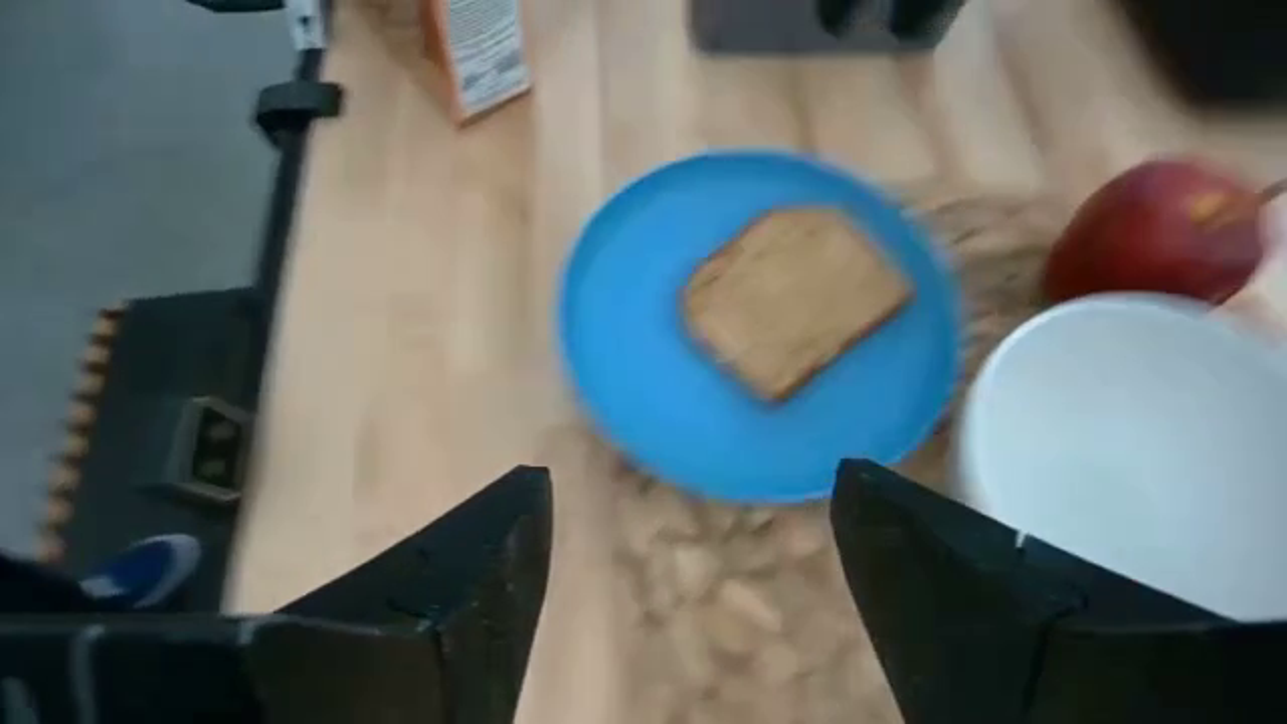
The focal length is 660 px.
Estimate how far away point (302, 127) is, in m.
0.433
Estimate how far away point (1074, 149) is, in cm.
40.9
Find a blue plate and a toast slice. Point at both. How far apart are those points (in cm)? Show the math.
Blue plate: pixel (739, 449), depth ≈ 31.5 cm
Toast slice: pixel (797, 288), depth ≈ 33.9 cm
Difference in the image plane ≈ 8.7 cm
Depth difference = 33.9 − 31.5 = 2.4 cm
Total distance = √(difference in the image plane² + depth difference²) = √(8.7² + 2.4²) = 9.0 cm
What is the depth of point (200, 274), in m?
1.374
